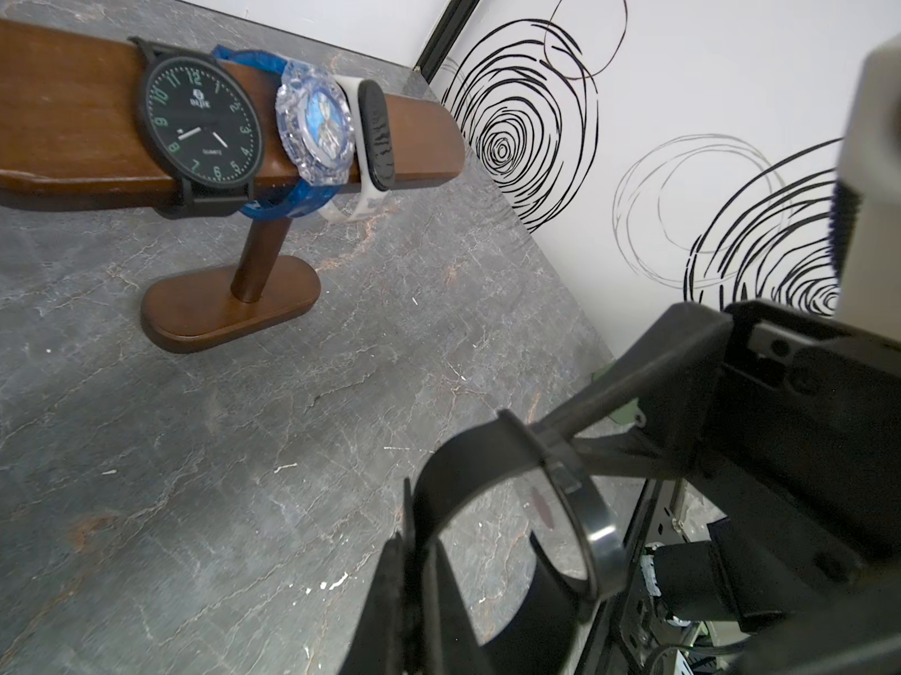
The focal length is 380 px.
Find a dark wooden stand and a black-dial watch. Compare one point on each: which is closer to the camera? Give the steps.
Dark wooden stand: at (202, 307), depth ~ 24.7 cm
Black-dial watch: at (198, 125), depth ~ 12.8 cm
Compare the depths: 12.8 < 24.7
Answer: black-dial watch
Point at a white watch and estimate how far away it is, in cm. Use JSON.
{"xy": [364, 92], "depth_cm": 17.5}
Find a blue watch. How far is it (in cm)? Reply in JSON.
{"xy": [315, 122], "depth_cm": 15.3}
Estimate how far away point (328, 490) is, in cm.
25.6
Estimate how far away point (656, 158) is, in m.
0.55
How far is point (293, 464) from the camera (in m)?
0.25
